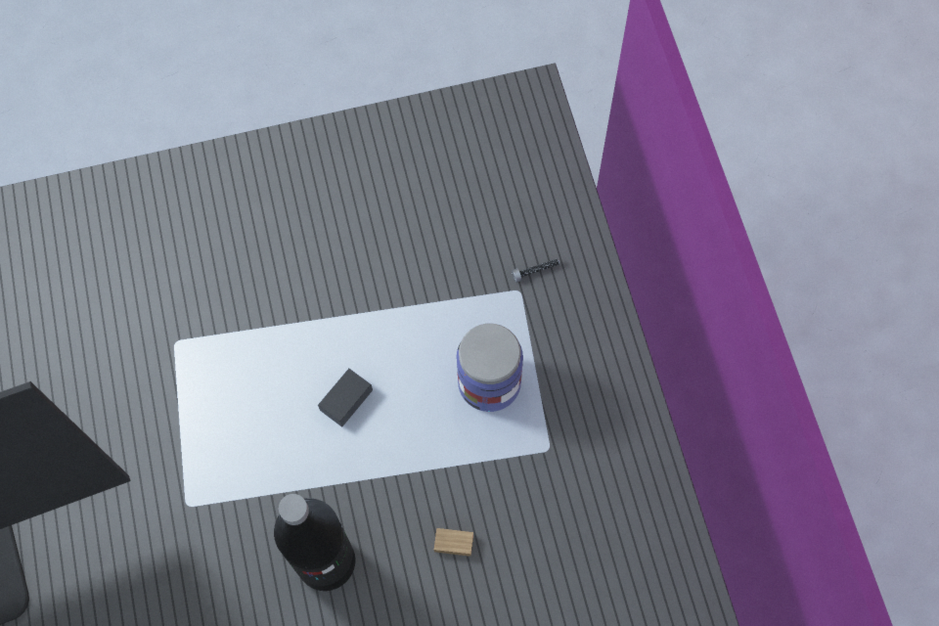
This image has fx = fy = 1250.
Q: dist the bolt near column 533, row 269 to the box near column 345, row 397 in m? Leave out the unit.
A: 0.32
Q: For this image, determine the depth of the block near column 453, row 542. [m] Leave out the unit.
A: 1.60
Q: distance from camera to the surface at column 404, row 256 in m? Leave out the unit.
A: 1.76
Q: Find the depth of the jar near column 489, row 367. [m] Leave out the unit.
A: 1.57
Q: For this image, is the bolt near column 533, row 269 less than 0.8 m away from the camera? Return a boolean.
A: false
